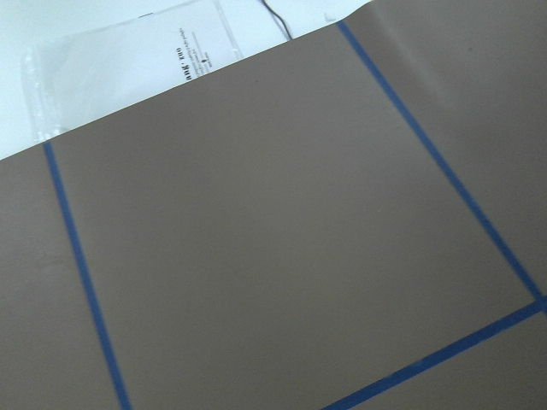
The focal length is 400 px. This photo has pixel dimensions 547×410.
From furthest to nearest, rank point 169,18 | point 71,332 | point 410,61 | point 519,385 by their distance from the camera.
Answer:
point 169,18 → point 410,61 → point 71,332 → point 519,385

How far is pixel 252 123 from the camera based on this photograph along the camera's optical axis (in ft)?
1.51

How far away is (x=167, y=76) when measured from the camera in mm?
507

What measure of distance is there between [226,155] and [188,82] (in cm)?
11.6

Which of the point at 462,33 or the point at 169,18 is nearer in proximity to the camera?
the point at 462,33

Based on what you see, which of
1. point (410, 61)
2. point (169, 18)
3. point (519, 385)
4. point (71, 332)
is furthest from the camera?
point (169, 18)

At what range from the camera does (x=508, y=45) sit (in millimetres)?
444

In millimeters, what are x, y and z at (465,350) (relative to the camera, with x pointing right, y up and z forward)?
(172, -129, 358)

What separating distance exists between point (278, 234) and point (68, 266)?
236 millimetres

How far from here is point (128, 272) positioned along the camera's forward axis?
1.406ft

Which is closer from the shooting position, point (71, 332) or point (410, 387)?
point (410, 387)

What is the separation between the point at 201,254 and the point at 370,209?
183 mm

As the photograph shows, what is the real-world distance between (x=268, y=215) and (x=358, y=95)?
0.17 metres

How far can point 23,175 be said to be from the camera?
48.7 cm

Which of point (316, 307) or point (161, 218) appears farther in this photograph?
point (161, 218)

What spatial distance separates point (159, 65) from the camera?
51.4 cm

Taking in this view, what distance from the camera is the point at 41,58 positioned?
1.784 feet

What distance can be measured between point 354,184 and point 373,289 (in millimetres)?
111

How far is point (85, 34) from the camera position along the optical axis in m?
0.55

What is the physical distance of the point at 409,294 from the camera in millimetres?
379

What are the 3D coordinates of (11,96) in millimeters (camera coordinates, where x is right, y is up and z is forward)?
(-352, 149, 531)

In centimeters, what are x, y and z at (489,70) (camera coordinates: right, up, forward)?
(23.8, 15.2, 43.8)

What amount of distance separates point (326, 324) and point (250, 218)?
0.438 ft
